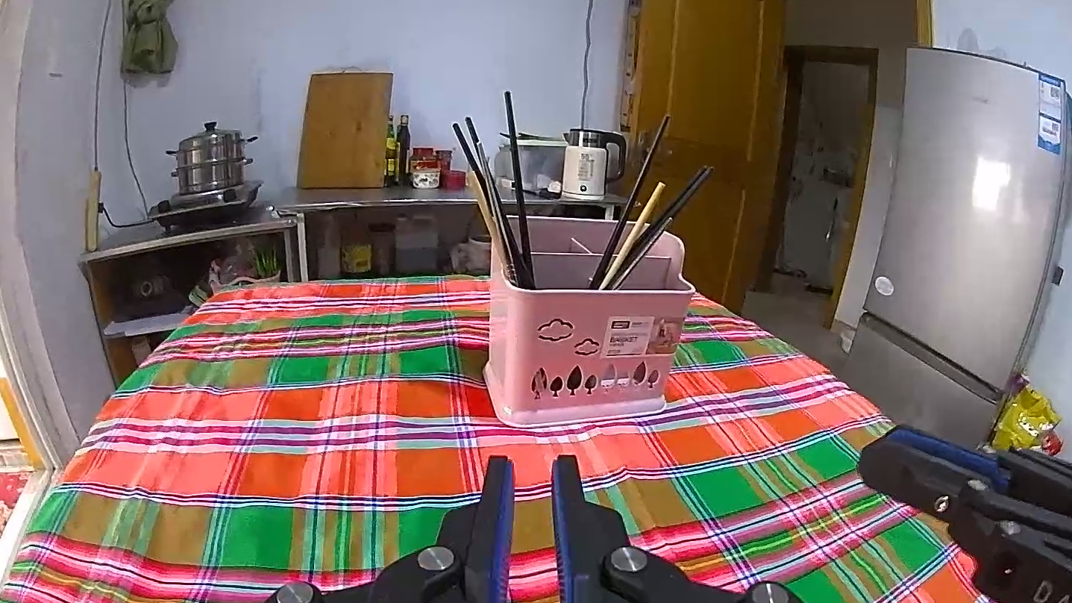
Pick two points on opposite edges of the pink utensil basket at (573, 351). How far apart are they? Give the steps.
Real size: about 17.3 cm
Edges: (581, 420), (597, 220)
Size in the image = sqrt((597 - 581)^2 + (420 - 220)^2) = 201 px
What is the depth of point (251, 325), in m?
0.456
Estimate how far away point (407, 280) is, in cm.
65.6
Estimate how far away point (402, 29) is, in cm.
135.9
